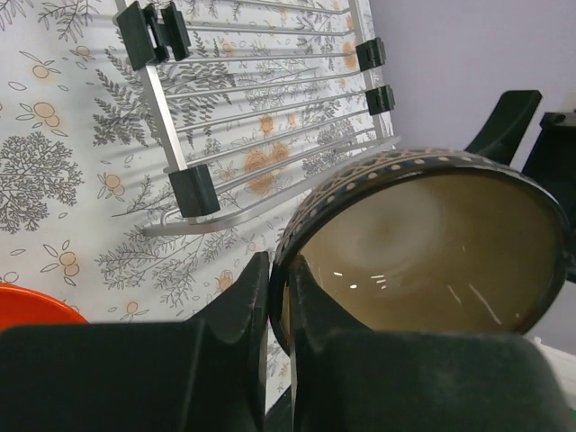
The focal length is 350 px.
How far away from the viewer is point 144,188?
0.889ft

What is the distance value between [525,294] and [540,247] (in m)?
0.024

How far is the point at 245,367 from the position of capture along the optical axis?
2.58 inches

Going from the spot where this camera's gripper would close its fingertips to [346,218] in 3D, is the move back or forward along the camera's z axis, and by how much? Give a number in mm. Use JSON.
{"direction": "forward", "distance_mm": 25}

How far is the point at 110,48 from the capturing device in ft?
0.833

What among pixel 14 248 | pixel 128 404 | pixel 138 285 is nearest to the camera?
pixel 128 404

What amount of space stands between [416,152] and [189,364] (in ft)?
0.348

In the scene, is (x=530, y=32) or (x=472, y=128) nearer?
(x=530, y=32)

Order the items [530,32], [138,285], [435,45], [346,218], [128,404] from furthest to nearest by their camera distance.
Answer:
[435,45]
[530,32]
[138,285]
[346,218]
[128,404]

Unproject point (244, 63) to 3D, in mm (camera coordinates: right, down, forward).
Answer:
(-37, -159, 358)

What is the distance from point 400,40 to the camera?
0.620 m

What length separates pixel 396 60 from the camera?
635 mm

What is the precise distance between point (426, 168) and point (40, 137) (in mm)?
228

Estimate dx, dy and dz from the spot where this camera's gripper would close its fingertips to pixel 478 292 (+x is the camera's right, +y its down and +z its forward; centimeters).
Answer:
(9.3, 1.6, 1.3)

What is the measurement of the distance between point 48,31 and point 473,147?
27.5cm

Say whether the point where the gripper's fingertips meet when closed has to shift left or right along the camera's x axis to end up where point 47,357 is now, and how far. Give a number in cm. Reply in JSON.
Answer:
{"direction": "left", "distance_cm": 2.0}

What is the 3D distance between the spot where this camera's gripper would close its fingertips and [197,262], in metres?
0.173

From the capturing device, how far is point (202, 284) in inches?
12.17

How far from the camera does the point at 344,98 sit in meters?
0.509

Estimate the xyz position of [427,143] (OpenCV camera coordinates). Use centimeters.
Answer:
(27.5, -14.2, 65.7)

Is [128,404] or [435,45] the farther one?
[435,45]

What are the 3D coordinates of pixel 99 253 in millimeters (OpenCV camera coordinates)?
(-126, 24, 244)

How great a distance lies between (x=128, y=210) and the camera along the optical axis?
261 millimetres

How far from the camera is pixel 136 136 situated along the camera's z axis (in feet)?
0.877

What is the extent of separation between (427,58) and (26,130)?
0.611 metres

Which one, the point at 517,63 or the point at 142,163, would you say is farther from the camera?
the point at 517,63
